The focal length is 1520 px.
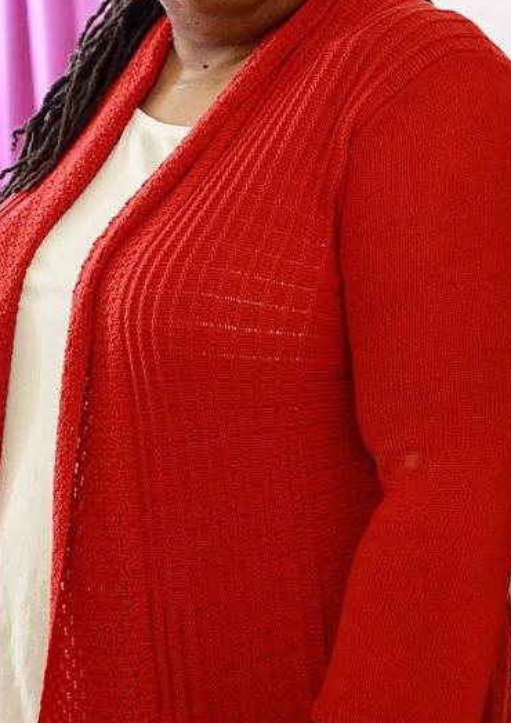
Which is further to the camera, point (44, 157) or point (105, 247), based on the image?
point (44, 157)

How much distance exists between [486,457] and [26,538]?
355 mm

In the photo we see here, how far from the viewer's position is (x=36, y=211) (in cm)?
109

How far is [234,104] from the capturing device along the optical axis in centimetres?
100

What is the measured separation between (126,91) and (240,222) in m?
0.26

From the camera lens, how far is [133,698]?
1.00 metres

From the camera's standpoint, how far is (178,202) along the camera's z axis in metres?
0.97

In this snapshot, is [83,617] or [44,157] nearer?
[83,617]

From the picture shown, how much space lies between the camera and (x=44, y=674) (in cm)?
102

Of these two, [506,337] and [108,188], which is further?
[108,188]

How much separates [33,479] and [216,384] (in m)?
0.19

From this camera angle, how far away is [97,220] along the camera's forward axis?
106cm

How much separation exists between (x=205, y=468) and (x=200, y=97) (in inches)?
11.5

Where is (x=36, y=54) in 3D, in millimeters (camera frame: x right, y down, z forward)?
(-674, -945, 4664)

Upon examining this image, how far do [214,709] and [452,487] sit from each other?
0.24 meters

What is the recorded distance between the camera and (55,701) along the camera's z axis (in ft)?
3.34

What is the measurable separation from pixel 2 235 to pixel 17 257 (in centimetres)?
6

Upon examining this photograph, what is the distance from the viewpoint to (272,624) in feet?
3.25

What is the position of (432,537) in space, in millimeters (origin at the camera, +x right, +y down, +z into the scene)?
(102, 102, 884)

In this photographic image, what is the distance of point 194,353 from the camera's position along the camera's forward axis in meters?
0.93

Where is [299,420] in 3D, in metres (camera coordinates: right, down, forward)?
(0.03, 0.04, 0.96)
